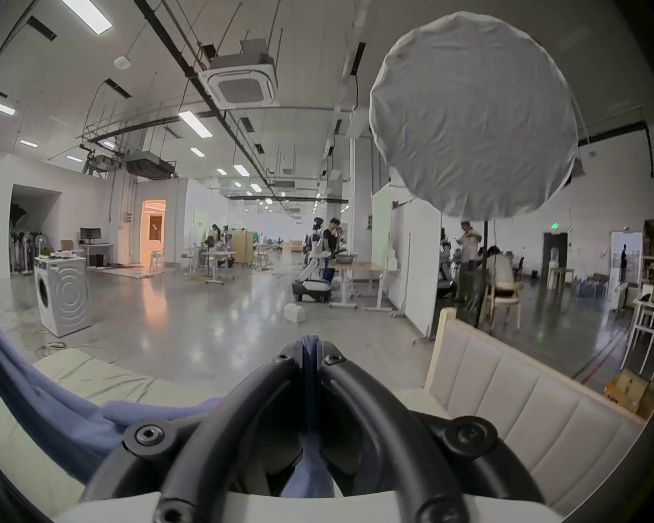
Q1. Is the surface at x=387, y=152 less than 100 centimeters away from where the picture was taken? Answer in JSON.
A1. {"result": true}

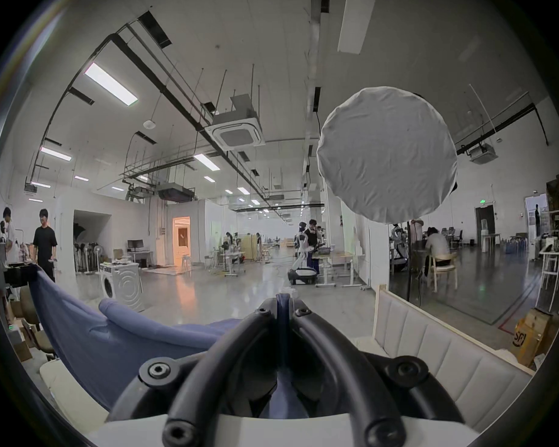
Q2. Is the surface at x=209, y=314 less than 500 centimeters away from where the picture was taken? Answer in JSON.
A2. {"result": true}

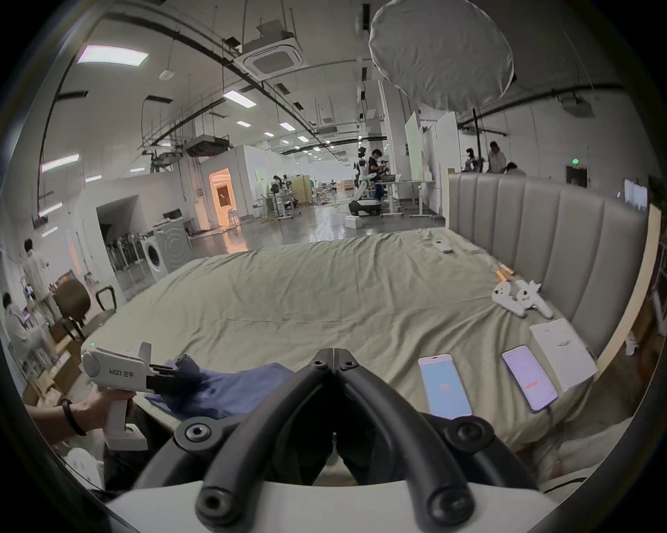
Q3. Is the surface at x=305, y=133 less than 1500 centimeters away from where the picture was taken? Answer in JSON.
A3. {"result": true}

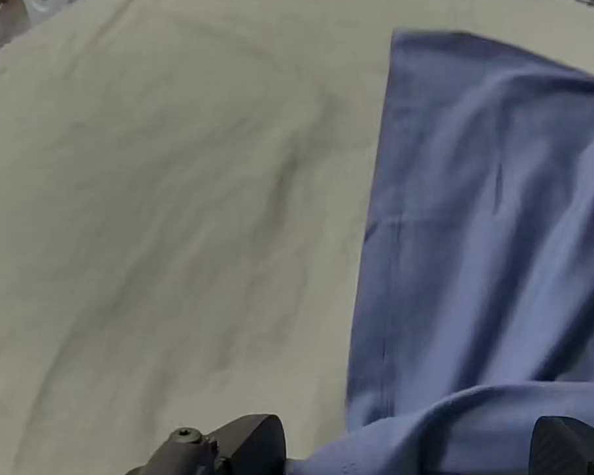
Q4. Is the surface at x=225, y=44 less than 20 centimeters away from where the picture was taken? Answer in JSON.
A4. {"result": false}

